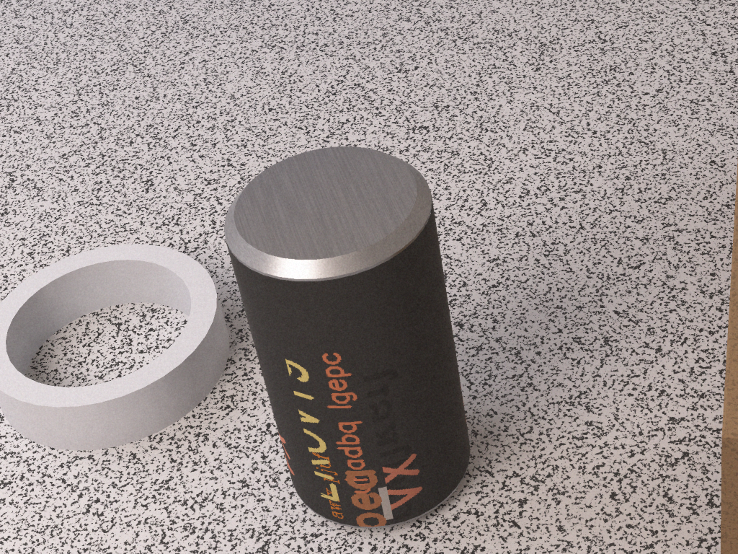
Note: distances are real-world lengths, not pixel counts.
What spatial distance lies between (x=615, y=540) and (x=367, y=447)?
90 millimetres

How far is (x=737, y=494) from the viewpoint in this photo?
0.41 meters

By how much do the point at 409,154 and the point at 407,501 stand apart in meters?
0.23

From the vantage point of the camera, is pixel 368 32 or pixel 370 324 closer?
pixel 370 324

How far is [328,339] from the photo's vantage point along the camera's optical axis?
435 millimetres

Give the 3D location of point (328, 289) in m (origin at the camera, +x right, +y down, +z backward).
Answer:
(-0.012, 0.004, -0.422)

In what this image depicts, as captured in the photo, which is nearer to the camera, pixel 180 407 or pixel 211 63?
pixel 180 407

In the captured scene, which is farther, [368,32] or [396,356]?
[368,32]

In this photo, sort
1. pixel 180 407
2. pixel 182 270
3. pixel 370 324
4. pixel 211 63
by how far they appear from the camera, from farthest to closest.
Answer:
1. pixel 211 63
2. pixel 182 270
3. pixel 180 407
4. pixel 370 324

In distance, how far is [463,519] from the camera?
0.49m

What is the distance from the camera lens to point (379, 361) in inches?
17.45

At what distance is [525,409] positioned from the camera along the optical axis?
53.0cm

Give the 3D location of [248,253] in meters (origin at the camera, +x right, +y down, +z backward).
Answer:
(-0.037, -0.007, -0.430)

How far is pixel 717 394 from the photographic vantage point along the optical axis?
52.1 cm

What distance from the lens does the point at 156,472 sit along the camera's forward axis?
0.53 metres

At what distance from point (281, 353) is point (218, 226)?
0.21 metres

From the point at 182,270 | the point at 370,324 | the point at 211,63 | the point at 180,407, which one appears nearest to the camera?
the point at 370,324

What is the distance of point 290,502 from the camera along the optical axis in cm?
51.2

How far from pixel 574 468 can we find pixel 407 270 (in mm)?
119

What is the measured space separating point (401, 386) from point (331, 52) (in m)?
0.34

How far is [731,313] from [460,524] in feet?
0.40

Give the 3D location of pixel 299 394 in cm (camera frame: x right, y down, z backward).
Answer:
(-2.2, 3.8, -45.7)

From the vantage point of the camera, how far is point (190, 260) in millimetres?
591
